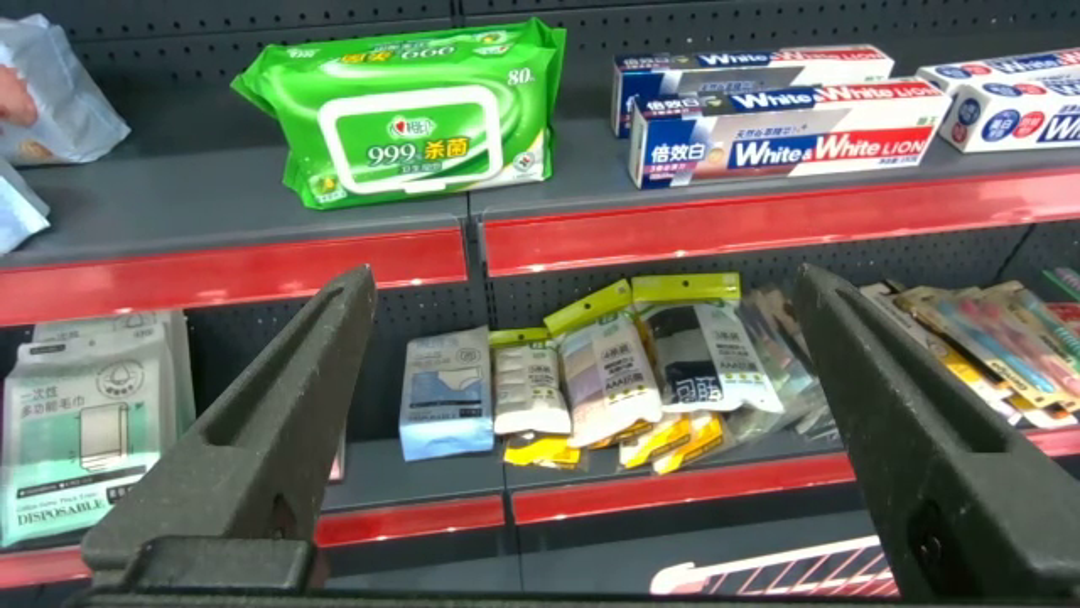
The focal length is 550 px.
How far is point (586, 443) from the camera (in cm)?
76.9
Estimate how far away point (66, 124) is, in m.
0.461
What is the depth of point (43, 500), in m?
0.642
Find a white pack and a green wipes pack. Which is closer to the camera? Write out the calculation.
White pack: at (64, 127), depth ≈ 46.0 cm
Green wipes pack: at (410, 110), depth ≈ 36.8 cm
Comparison: 36.8 < 46.0
Closer to the camera: green wipes pack
